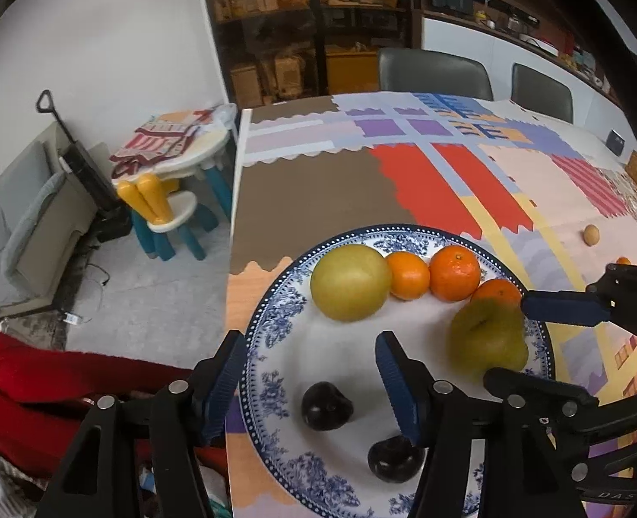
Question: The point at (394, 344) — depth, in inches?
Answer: roughly 3.9 in

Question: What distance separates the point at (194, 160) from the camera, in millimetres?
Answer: roughly 880 mm

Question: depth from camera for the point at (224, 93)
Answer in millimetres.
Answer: roughly 918 mm

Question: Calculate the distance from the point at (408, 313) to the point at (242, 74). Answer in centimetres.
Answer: roughly 119.1 cm

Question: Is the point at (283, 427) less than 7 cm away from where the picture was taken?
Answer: no

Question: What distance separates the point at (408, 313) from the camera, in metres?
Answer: roughly 0.171 m

